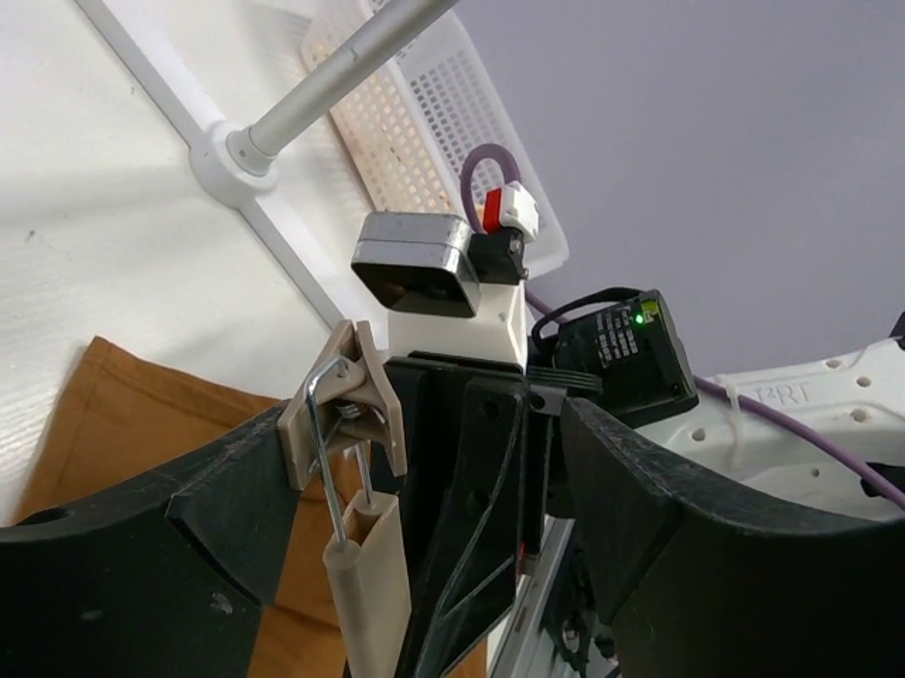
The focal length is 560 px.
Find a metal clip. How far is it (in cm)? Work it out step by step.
Location: (347, 375)
Endpoints: (285, 411), (395, 394)
Span in pixels = √((395 − 285)² + (411 − 394)²) = 111 px
Real span ≈ 2.7 cm
Distance from the camera = focal length × real span / span in pixels = 560 × 2.7 / 111 = 13.6 cm
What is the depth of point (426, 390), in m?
0.216
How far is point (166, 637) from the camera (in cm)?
7.7
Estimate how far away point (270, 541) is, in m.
0.119
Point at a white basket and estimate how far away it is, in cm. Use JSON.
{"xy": [413, 120], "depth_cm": 48.1}
